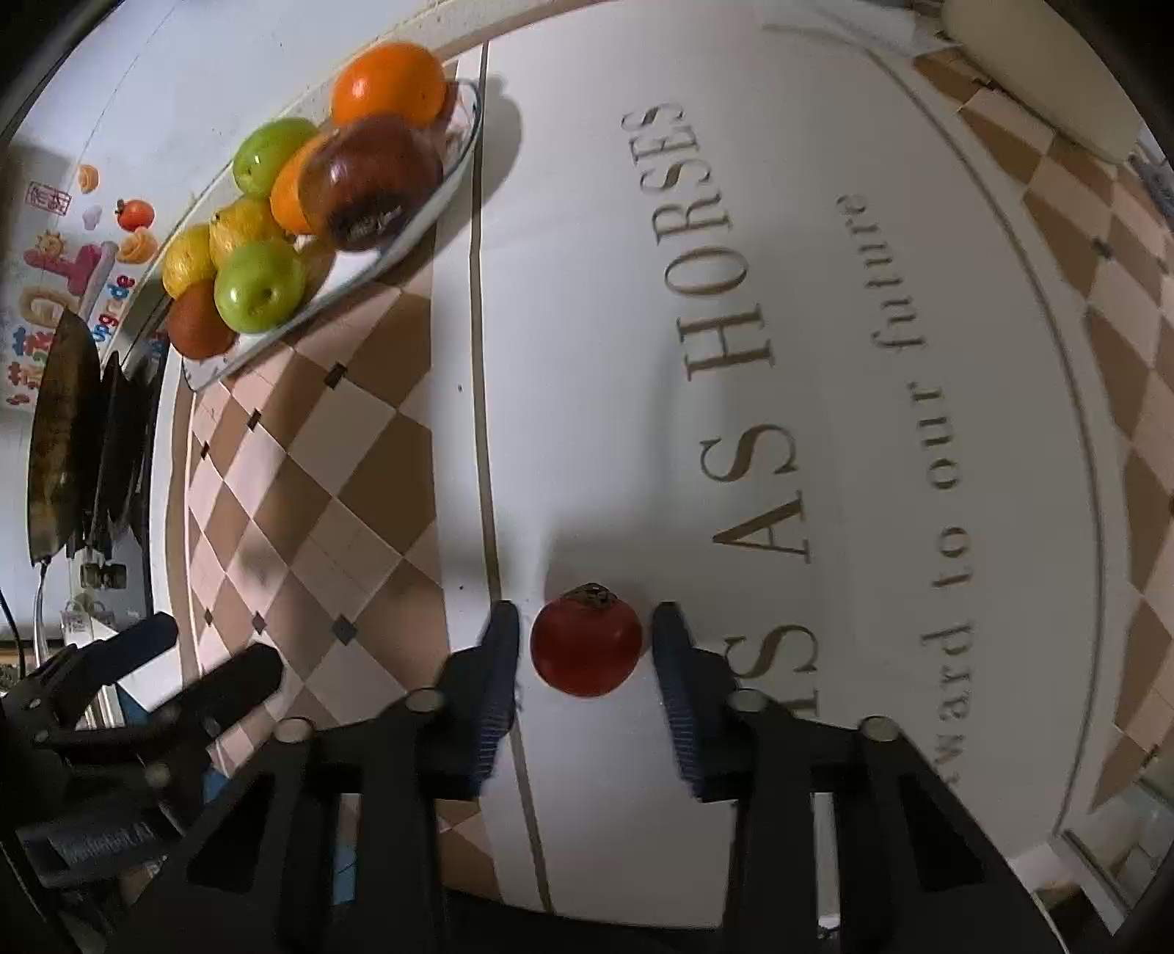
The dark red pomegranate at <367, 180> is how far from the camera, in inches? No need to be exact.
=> Approx. 5 in
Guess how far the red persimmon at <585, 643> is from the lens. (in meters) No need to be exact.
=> Approx. 0.12 m
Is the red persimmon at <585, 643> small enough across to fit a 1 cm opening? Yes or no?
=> No
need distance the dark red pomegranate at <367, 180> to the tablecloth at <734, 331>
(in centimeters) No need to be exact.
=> Approx. 15 cm
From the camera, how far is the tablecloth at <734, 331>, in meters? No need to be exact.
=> Approx. 0.13 m
